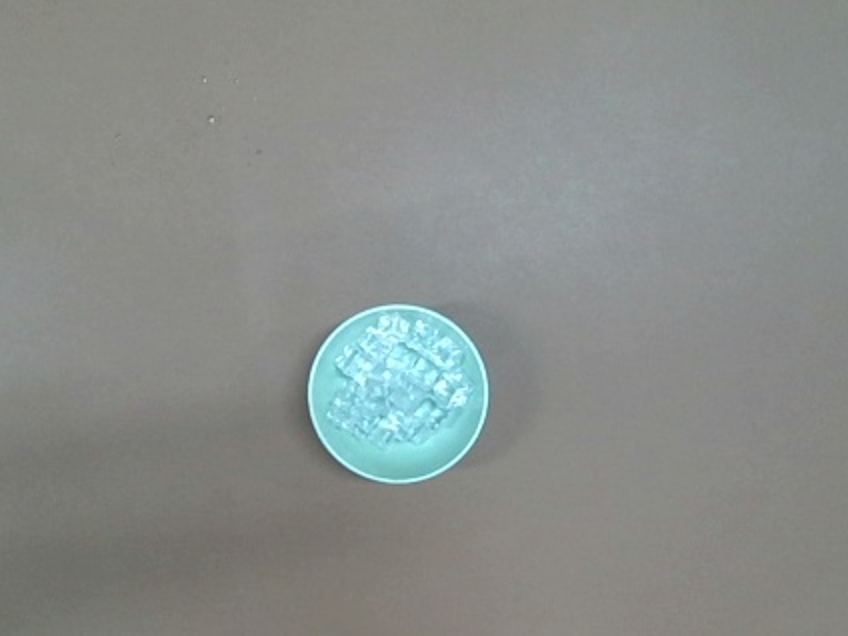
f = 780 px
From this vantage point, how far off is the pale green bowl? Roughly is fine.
approximately 61 centimetres
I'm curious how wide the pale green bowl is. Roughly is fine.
approximately 14 centimetres
